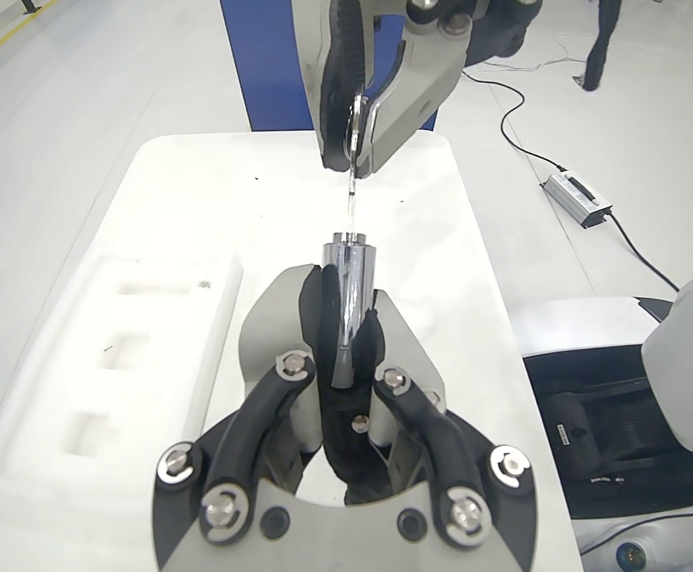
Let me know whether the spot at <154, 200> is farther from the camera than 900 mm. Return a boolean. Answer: false
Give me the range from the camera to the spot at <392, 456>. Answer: 85 mm
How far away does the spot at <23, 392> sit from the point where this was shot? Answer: 320 mm
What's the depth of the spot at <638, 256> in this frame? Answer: 1276 mm
